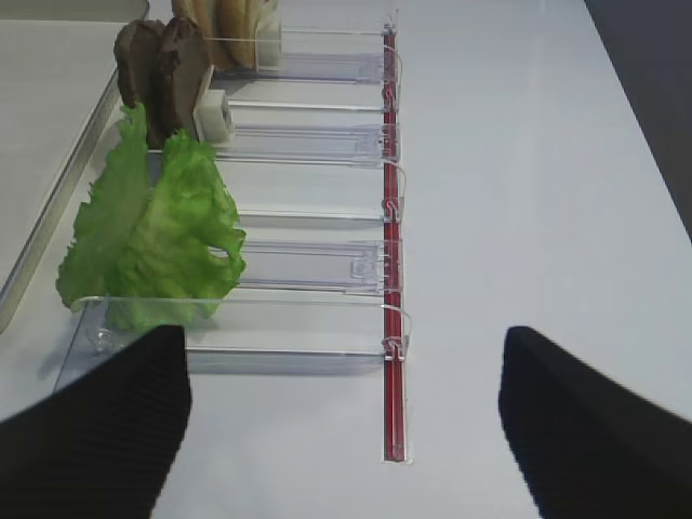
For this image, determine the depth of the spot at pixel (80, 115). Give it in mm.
424 mm
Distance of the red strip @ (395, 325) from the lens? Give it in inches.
12.5 in
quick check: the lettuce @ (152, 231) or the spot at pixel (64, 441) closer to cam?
the spot at pixel (64, 441)
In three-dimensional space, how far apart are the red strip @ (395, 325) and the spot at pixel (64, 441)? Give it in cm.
25.5 cm
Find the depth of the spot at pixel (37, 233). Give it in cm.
34.5 cm
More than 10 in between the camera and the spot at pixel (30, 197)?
yes
